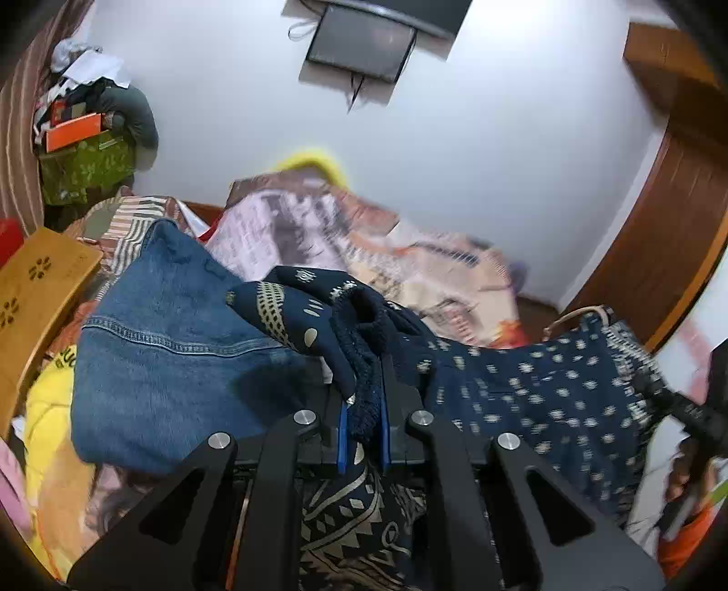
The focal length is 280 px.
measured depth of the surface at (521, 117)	104.3 cm.
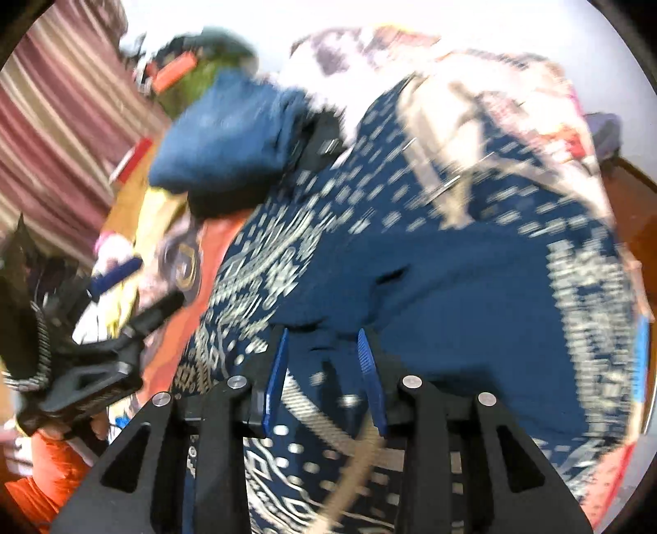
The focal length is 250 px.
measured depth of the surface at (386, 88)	33.9 cm.
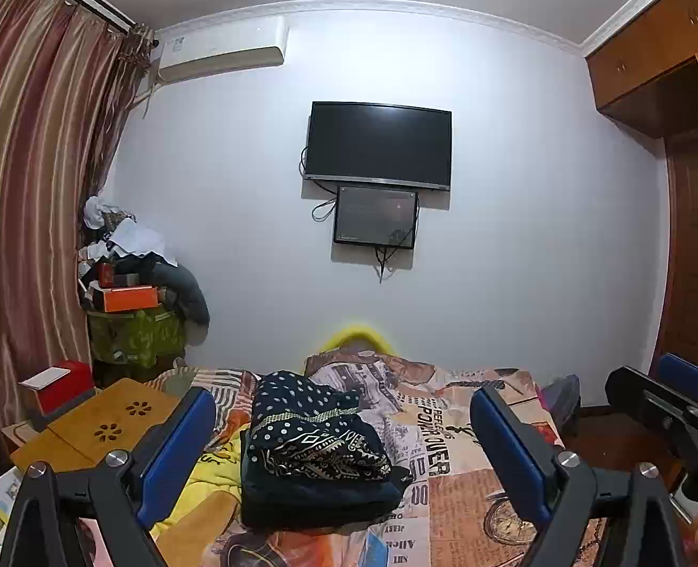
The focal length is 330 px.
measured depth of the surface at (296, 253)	166.2 cm.
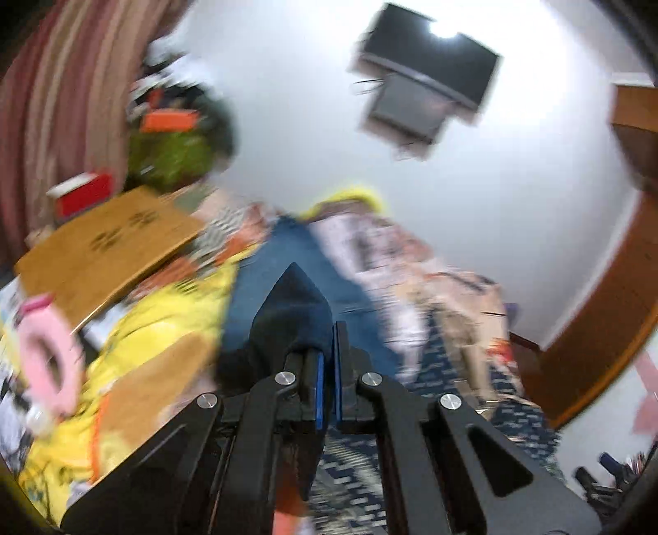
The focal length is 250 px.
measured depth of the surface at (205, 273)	60.7 cm.
